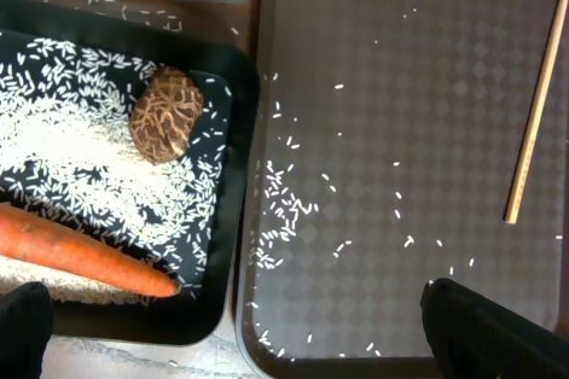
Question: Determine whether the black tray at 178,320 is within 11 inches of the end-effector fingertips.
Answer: yes

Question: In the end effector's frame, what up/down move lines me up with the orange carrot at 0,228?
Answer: down 2.5 inches

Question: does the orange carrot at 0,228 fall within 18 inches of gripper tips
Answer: yes

